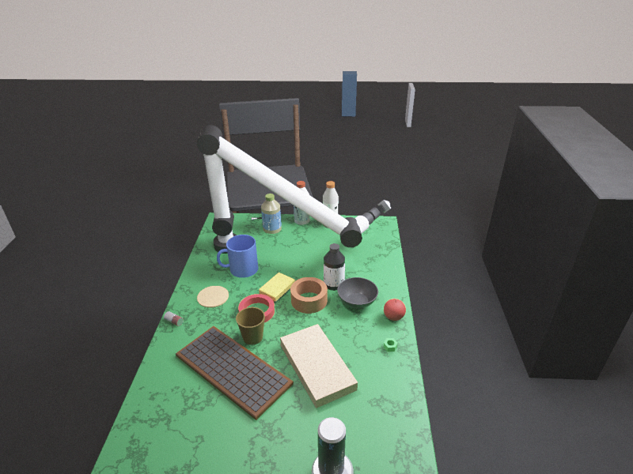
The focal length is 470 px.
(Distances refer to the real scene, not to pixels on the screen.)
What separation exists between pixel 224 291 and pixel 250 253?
0.139 metres

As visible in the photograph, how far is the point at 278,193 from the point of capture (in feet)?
4.627

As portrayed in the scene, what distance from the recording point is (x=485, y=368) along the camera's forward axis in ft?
6.774

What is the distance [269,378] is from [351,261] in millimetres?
539

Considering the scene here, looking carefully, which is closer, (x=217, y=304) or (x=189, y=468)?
(x=189, y=468)

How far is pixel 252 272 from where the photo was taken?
4.929ft

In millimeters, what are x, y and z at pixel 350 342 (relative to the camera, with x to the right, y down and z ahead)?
(94, 287, 1268)

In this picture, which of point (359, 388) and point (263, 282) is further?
point (263, 282)

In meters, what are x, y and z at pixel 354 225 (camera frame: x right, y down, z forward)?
(0.117, -0.035, 1.416)

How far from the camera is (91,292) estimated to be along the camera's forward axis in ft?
8.205

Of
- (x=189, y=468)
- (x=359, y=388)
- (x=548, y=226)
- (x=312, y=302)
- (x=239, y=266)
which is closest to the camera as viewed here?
(x=189, y=468)

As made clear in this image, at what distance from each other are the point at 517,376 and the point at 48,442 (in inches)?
75.91

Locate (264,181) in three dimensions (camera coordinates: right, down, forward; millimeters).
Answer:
(-156, -167, 1399)

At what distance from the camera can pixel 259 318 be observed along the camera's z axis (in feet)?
4.195

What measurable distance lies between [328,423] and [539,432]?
131.8 cm

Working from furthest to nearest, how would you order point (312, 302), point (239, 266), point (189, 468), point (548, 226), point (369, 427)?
point (548, 226), point (239, 266), point (312, 302), point (369, 427), point (189, 468)

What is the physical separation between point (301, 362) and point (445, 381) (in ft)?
3.511

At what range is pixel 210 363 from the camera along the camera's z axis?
1191 millimetres

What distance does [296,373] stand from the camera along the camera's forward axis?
46.61 inches

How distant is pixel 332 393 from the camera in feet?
3.608

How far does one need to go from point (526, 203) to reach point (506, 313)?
57.5 centimetres

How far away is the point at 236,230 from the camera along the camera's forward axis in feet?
5.643
